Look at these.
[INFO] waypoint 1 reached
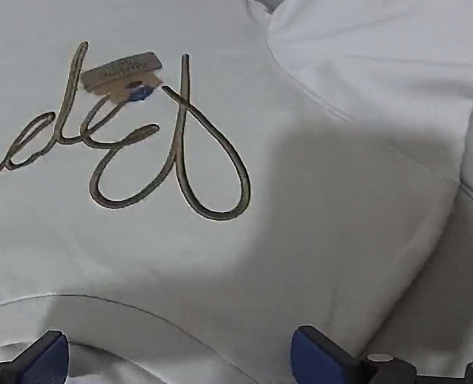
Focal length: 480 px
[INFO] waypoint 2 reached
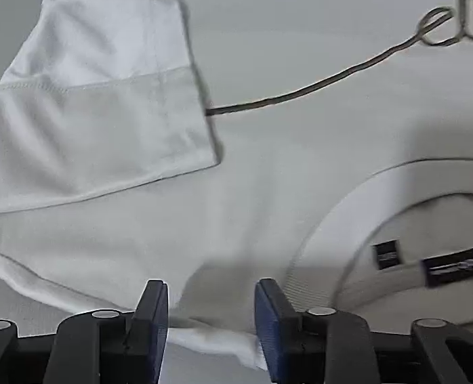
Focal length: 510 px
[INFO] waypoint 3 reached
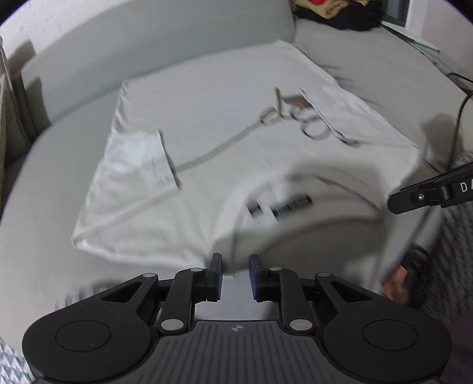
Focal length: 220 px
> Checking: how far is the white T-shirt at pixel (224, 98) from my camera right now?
33.3 cm
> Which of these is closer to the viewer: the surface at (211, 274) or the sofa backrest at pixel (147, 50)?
the surface at (211, 274)
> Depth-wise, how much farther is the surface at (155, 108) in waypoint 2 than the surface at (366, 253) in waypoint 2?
5.1 cm
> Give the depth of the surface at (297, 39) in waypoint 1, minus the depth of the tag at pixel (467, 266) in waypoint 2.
9.9 cm
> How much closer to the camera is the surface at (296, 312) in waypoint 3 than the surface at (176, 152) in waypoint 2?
16.0 cm
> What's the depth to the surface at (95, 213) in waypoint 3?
20.9 cm
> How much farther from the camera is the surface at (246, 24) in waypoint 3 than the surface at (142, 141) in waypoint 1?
20.7 cm
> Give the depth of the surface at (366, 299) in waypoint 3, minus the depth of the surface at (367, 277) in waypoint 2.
-11.6 cm
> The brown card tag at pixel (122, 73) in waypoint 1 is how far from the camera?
27.6 cm
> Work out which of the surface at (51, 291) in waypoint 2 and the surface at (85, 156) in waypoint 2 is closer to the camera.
the surface at (51, 291) in waypoint 2
